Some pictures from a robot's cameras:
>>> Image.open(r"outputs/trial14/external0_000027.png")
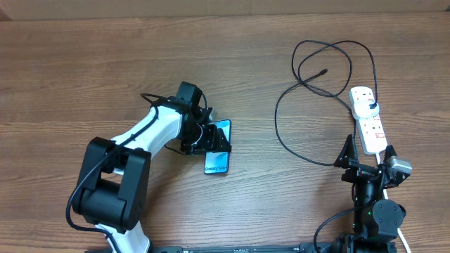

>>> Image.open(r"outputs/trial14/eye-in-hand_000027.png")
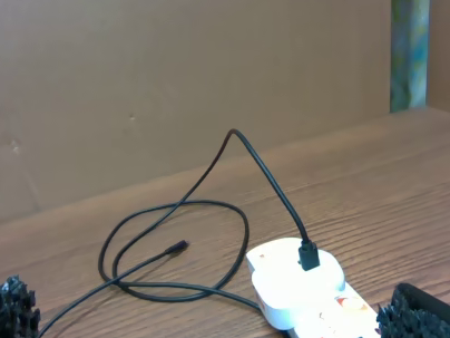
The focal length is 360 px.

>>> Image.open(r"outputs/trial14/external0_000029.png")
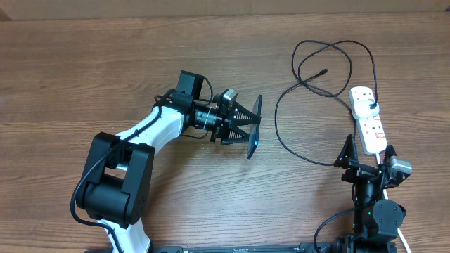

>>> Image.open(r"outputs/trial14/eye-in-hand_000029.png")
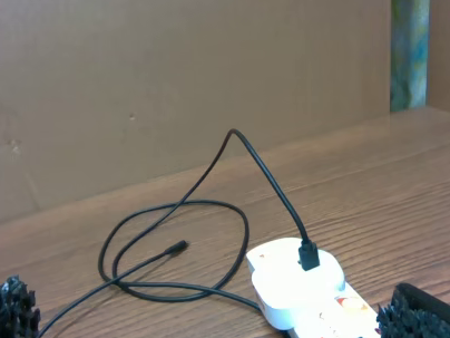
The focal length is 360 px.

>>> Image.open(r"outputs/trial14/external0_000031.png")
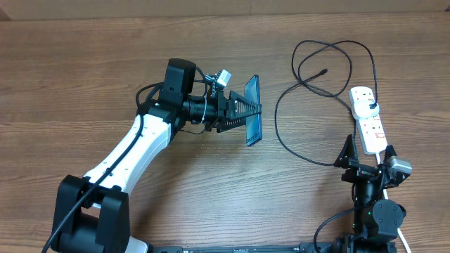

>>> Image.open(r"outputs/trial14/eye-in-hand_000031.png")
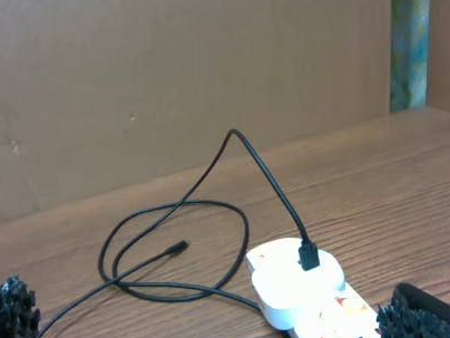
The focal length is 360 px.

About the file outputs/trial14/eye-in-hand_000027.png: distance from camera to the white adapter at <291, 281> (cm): 27.6
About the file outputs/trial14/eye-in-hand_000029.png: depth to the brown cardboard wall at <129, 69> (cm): 55.7
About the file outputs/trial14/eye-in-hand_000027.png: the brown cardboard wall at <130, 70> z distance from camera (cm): 55.9
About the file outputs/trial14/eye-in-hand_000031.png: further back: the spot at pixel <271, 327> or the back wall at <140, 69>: back wall at <140, 69>
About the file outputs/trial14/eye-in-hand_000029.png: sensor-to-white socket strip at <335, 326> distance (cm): 26.5
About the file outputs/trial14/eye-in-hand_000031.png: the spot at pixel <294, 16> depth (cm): 58.2
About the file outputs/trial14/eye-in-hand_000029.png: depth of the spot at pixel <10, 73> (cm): 52.3
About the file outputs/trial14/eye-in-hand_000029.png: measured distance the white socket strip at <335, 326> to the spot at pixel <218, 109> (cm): 41.8
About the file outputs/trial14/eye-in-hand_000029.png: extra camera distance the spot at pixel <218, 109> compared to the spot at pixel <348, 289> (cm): 32.0
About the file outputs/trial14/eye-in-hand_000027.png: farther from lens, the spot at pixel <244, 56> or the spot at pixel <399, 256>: spot at pixel <244, 56>
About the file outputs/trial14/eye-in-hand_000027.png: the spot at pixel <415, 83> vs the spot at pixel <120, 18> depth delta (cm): 15.5
